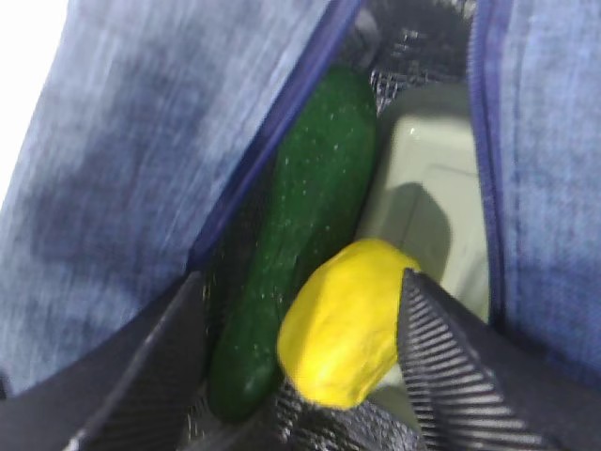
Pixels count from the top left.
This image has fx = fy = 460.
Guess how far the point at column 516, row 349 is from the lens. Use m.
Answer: About 0.082 m
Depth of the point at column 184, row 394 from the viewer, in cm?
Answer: About 10.5 cm
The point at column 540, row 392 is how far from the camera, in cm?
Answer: About 6.9 cm
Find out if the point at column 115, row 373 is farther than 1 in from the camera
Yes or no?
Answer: Yes
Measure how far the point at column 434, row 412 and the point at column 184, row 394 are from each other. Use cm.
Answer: About 5.4 cm
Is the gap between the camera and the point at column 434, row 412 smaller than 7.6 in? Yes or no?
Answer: Yes
